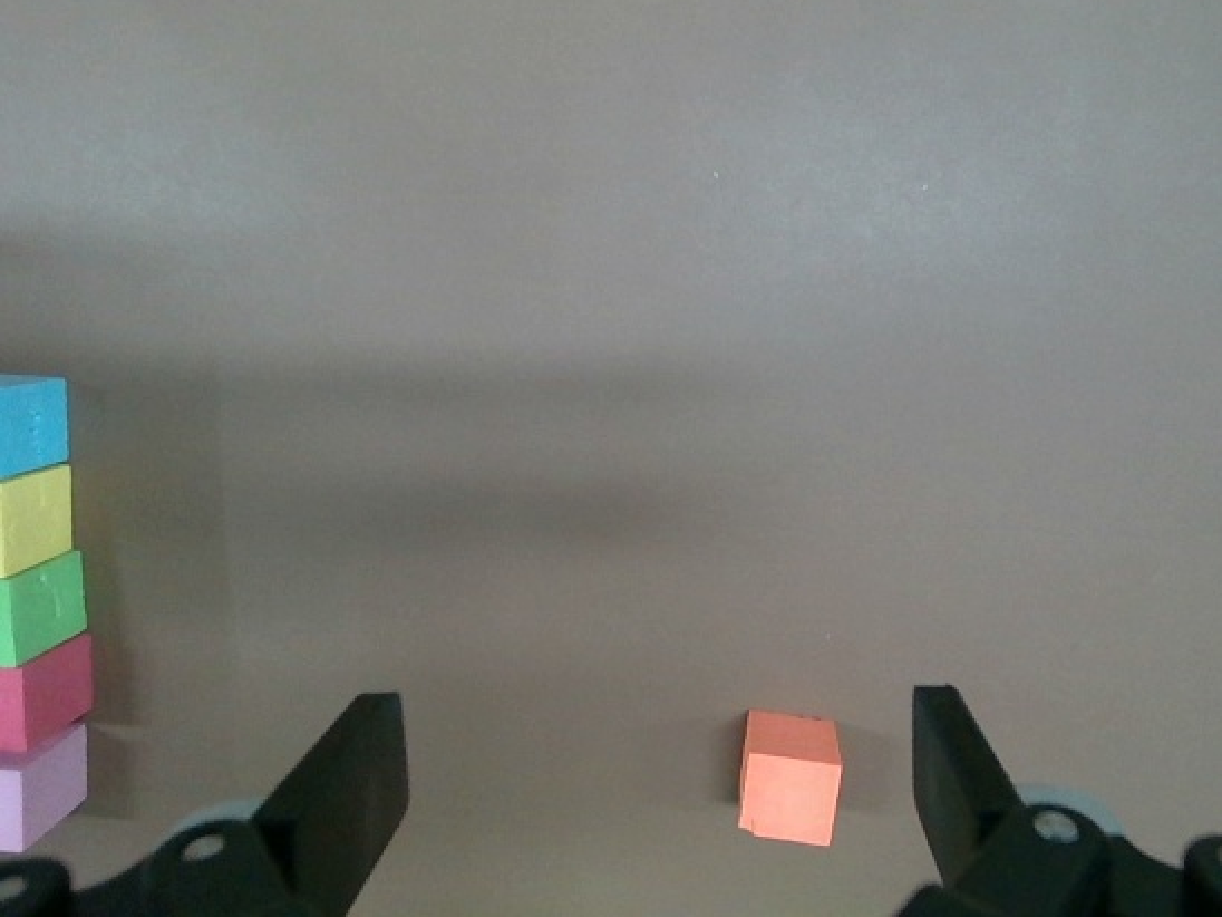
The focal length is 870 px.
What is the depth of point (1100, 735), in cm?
61.4
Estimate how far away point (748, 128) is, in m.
0.56
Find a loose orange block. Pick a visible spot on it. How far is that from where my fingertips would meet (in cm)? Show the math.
Where the fingertips would meet: pixel (662, 699), depth ≈ 16.4 cm
Loose orange block: pixel (790, 773), depth ≈ 56.5 cm
Forward = object depth - fingertip depth = 56.5 - 16.4 = 40.1 cm
Right of the fingertips ≈ 5.8 cm
Down from the fingertips ≈ 19.5 cm
Distance = √(forward² + right² + down²) = √(40.1² + 5.8² + 19.5²) = 45.0 cm
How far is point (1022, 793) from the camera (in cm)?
62.1
